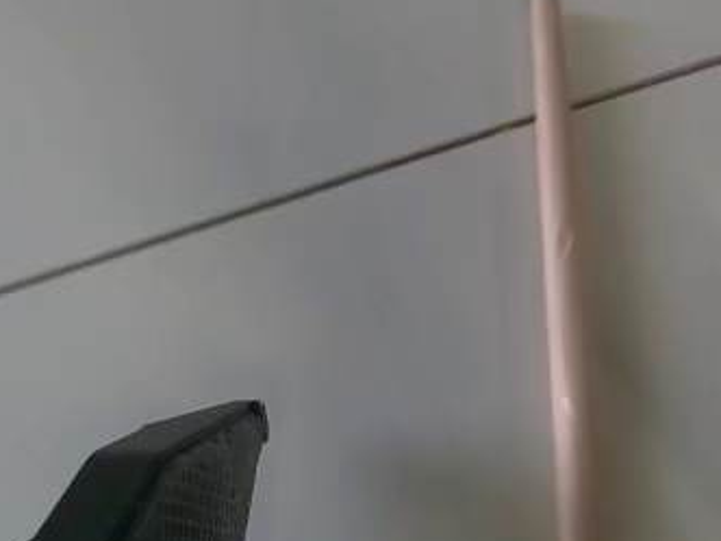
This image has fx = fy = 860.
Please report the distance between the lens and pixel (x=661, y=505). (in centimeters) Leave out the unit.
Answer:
10.9
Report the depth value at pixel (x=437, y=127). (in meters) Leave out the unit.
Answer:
0.146
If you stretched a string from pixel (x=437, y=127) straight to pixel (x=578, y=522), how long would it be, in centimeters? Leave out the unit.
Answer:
7.0
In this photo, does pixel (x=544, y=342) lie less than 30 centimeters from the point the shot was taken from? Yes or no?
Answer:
Yes
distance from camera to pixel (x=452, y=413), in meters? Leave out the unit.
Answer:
0.119
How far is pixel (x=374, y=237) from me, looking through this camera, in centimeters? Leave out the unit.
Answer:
13.6
